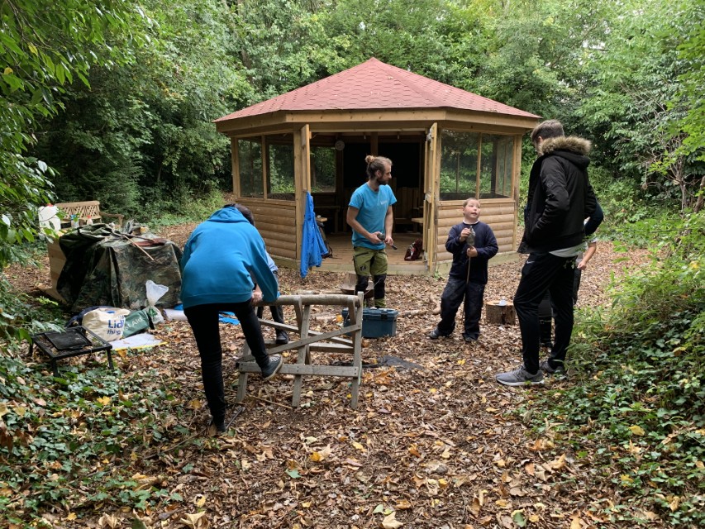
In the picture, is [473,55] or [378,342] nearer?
[378,342]

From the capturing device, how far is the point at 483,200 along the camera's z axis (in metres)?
10.1

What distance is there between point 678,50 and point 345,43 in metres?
20.1

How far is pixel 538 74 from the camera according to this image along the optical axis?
59.2 feet

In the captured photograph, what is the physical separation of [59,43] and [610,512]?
209 inches

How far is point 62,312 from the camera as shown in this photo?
621cm

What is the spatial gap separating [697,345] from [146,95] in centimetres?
1322

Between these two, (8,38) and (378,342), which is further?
(378,342)

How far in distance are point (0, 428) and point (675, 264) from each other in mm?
5142

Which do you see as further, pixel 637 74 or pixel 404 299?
pixel 637 74

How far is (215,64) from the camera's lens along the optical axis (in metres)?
13.6

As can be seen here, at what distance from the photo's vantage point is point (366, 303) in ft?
20.3

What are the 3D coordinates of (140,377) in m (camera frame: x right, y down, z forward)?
(-1.96, 1.04, 4.43)

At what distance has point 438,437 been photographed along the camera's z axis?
346cm

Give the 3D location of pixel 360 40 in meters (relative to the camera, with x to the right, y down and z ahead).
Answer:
(0.40, -10.73, 23.11)

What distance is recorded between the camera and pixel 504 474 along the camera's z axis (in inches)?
117

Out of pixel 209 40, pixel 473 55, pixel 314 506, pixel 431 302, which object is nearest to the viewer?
pixel 314 506

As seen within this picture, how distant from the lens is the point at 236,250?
325 centimetres

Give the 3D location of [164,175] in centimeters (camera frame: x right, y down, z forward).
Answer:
(-753, -356, 1931)

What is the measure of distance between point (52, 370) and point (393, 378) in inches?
118

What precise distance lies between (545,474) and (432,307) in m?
3.97

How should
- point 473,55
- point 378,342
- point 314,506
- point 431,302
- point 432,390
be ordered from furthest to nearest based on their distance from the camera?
point 473,55 > point 431,302 > point 378,342 > point 432,390 > point 314,506

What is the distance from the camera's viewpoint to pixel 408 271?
9.13 meters
